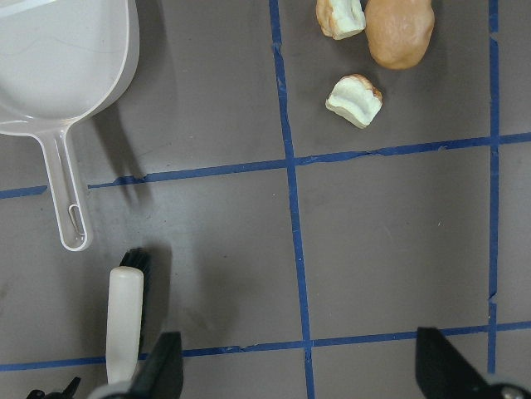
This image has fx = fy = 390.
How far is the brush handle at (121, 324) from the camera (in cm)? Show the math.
Physical size ≈ 3.8 cm
Edge pixels: (107, 324), (140, 326)
Size in pixels = √((140 − 107)² + (326 − 324)²) = 33 px
Depth = focal length × physical size / size in pixels = 390 × 3.8 / 33 = 44.9 cm
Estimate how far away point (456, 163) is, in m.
0.451
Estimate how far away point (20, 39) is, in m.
0.438
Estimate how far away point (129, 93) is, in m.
0.450
